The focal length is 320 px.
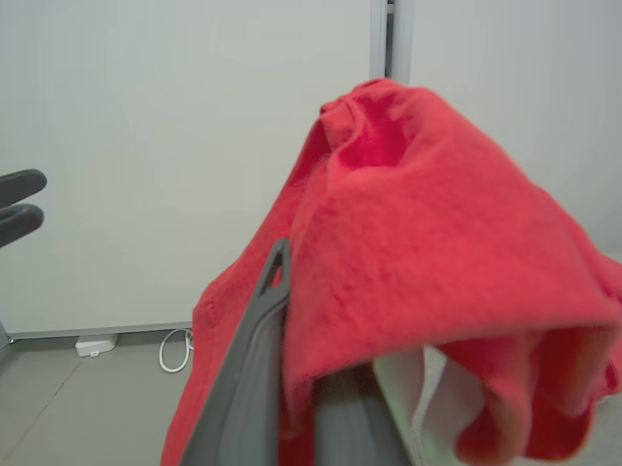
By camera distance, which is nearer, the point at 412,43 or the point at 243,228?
the point at 412,43

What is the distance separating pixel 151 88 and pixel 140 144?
0.365 ft

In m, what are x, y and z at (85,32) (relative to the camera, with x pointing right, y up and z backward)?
(-0.409, 0.364, -0.538)

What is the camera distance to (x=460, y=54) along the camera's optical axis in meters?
0.608

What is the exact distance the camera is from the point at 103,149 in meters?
0.619

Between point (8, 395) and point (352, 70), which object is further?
point (8, 395)

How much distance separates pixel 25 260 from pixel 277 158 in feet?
2.089

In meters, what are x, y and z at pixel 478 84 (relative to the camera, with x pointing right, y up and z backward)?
(0.333, 0.296, -0.632)

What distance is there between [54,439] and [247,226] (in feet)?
1.900

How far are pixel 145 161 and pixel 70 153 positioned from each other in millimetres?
150

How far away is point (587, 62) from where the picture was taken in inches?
24.67

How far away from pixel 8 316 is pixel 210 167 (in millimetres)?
667

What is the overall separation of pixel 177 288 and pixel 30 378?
43.4 centimetres

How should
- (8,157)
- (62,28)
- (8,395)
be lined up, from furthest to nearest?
1. (8,395)
2. (8,157)
3. (62,28)

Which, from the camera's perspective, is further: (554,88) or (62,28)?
(554,88)

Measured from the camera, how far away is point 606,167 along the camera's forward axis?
2.373ft

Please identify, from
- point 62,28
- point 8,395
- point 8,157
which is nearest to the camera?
point 62,28

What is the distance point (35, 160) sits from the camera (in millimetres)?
612

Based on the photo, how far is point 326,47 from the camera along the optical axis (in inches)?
23.14

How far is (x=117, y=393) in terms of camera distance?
0.696 meters

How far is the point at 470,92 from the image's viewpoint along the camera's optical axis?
638 millimetres

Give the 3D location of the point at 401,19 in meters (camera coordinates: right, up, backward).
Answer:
(0.166, 0.395, -0.580)

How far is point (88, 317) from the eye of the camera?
2.522 ft
